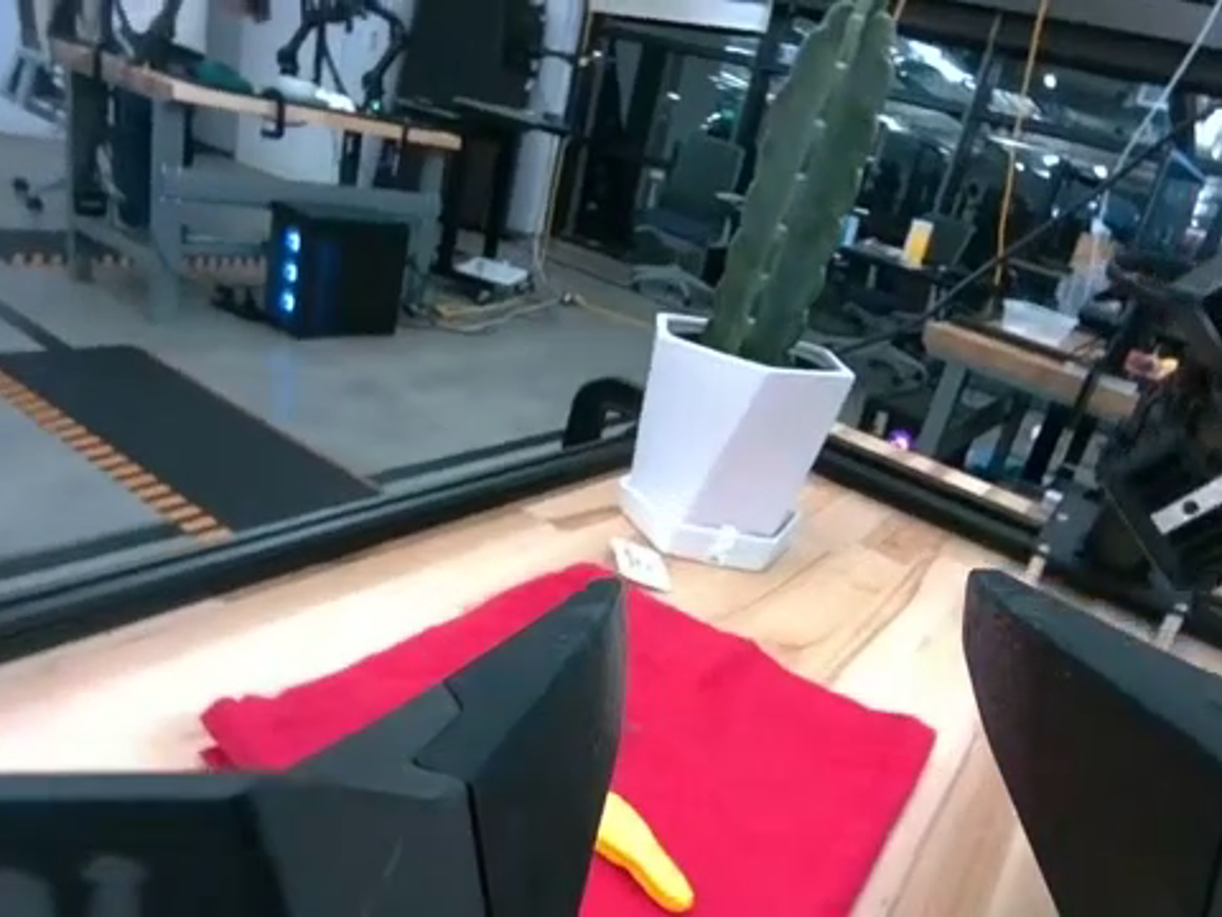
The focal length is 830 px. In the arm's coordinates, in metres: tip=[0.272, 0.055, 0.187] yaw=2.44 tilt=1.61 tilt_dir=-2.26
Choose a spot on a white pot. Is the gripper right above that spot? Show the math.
White pot: at (739, 416)
Spot straight below the gripper: below the picture
Offset right in the picture: about 0.023 m
Offset up in the picture: about 0.402 m
Picture right, in the arm's axes = (cos(yaw), sin(yaw)) = (cos(2.44), sin(2.44)) = (-0.764, 0.645)
Picture up, in the arm's axes = (-sin(yaw), cos(yaw)) = (-0.645, -0.764)
Move = offset right * picture right + offset up * picture up = 0.023 * (-0.764, 0.645) + 0.402 * (-0.645, -0.764) = (-0.277, -0.292) m
Goal = tip + move = (0.272, 0.055) + (-0.277, -0.292) = (-0.005, -0.237) m
Distance to move = sqrt((-0.277)^2 + (-0.292)^2) = 0.402 m
Lined up (within 0.02 m)? 0.402 >= 0.02, so no
